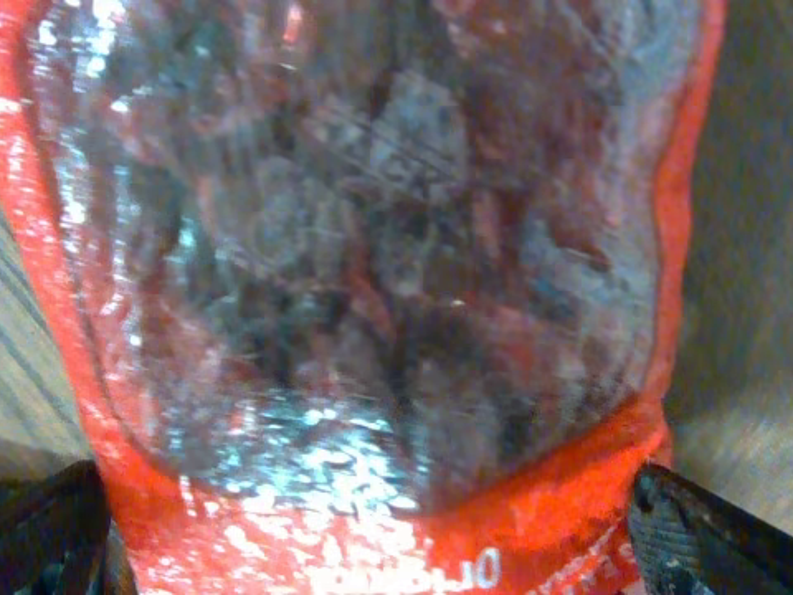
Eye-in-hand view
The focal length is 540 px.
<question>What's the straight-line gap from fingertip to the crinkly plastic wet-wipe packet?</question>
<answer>5.3 centimetres</answer>
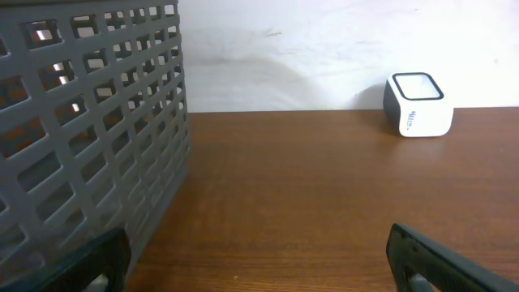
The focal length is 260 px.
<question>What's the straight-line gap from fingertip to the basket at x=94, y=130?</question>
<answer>16.3 centimetres</answer>
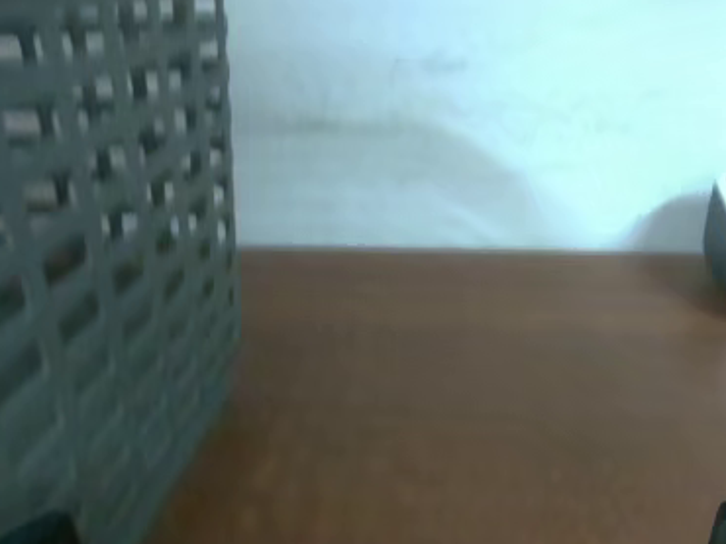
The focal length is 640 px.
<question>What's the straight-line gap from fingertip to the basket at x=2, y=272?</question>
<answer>15.6 centimetres</answer>
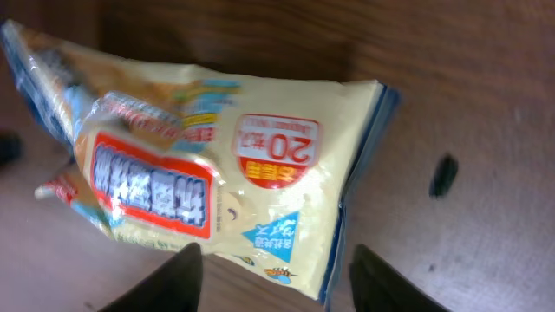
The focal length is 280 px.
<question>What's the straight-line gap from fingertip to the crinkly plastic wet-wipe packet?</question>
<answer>5.3 centimetres</answer>
